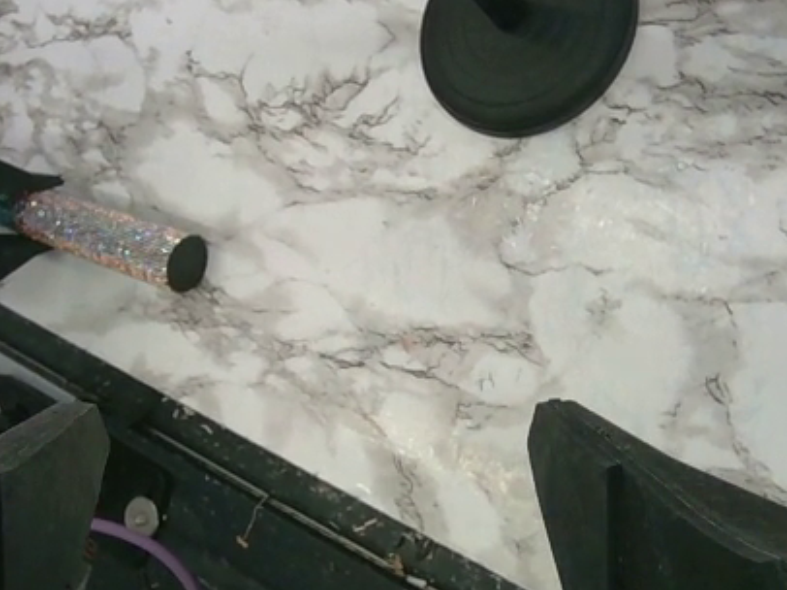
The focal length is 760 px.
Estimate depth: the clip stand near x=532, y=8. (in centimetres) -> 37.1
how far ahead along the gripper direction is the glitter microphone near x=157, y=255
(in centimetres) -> 24.8
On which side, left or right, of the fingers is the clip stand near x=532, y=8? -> right
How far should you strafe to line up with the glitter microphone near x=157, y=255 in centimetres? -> 10.6 left
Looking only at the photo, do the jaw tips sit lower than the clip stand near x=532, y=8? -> yes
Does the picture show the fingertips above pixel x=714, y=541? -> yes
